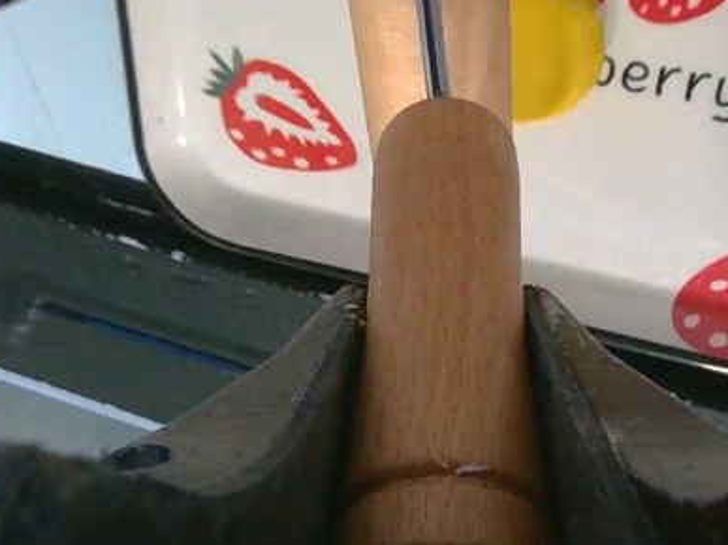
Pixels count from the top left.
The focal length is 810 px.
- farther from camera (the point at x=174, y=91 vs the point at x=426, y=51): the point at x=174, y=91
- the point at x=537, y=421 camera depth: 11.5 cm
- the point at x=23, y=498 distance from viewpoint: 4.0 cm
- the point at x=365, y=444/the point at x=559, y=36 closer to camera: the point at x=365, y=444
- range to the point at x=81, y=77: 35.8 cm
- estimated 3D distance, the point at x=174, y=91 to the point at x=537, y=421: 25.8 cm
